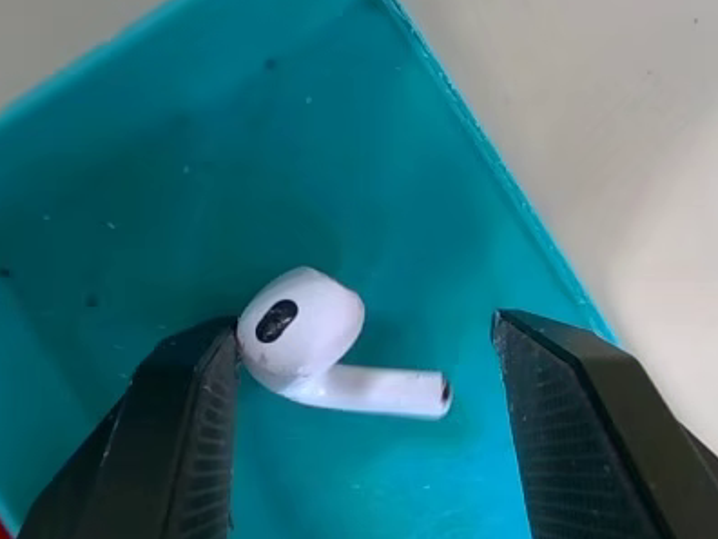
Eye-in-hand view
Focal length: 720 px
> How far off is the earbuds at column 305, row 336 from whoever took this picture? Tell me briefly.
Depth: 9.4cm.
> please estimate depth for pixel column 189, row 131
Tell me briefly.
10.6cm.
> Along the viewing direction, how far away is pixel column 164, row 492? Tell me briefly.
6.2cm or so.
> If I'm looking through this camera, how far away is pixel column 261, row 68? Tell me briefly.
10.6cm, roughly.
